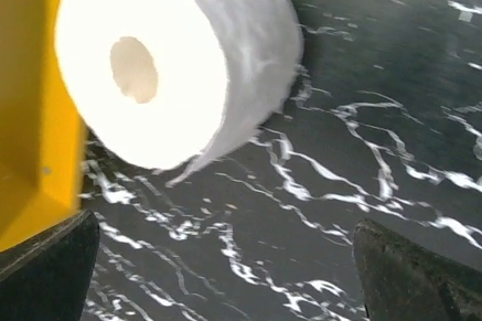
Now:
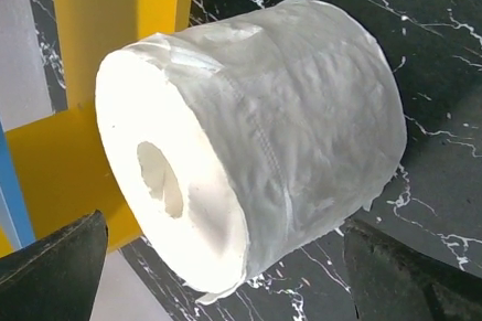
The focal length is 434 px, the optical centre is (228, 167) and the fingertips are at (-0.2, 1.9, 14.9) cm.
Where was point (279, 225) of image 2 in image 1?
[243, 74]
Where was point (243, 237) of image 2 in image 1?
[225, 75]
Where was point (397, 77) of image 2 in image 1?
out of view
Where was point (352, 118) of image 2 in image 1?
[269, 12]
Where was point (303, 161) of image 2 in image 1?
[250, 30]
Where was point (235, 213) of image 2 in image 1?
[217, 56]
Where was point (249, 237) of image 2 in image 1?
[229, 75]
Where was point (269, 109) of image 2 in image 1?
out of view
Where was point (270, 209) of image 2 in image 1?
[238, 56]
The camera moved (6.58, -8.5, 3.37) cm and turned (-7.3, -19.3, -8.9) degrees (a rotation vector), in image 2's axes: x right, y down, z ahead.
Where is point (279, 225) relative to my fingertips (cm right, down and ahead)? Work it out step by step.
Same point in image 1: (243, 74)
Lens distortion: small
With the camera's turn undone = (243, 74) rotated by (7.3, 19.3, 8.9) degrees = (422, 20)
Shift in y = 20 - 225 = -205 px
Pixels from centre = 20 - 167 = -147 px
Depth = (focal length * move down - pixels from centre * move ahead) / shift = (434 * (-8.5) - (-147) * 3.37) / (-205) = (-3689 - (-495.39)) / (-205) = -3193.61 / (-205) = 15.6 cm
Right of the camera = (x - centre x) * depth / focal length = (279 - 228) * 15.6 / 434 = 1.8 cm
Down from the camera = (y - centre y) * depth / focal length = (225 - 167) * 15.6 / 434 = 2.1 cm
Offset = (right, down, depth) - fingertips = (1.8, 2.1, 15.6) - (-0.2, 1.9, 14.9) = (2.0, 0.2, 0.7) cm
If I closed now, would that point be between the fingertips? maybe
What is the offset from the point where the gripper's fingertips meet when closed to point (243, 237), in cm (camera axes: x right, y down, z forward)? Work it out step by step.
Same point in image 1: (225, 75)
Lens distortion: small
With the camera's turn undone = (225, 75) rotated by (7.3, 19.3, 8.9) degrees = (400, 20)
Shift in y = 20 - 237 = -217 px
Pixels from centre = 20 - 167 = -147 px
Depth = (focal length * move down - pixels from centre * move ahead) / shift = (434 * (-8.5) - (-147) * 3.37) / (-217) = (-3689 - (-495.39)) / (-217) = -3193.61 / (-217) = 14.7 cm
Right of the camera = (x - centre x) * depth / focal length = (243 - 228) * 14.7 / 434 = 0.5 cm
Down from the camera = (y - centre y) * depth / focal length = (237 - 167) * 14.7 / 434 = 2.4 cm
Offset = (right, down, depth) - fingertips = (0.5, 2.4, 14.7) - (-0.2, 1.9, 14.9) = (0.7, 0.5, -0.2) cm
If I closed now, would that point be between the fingertips? yes
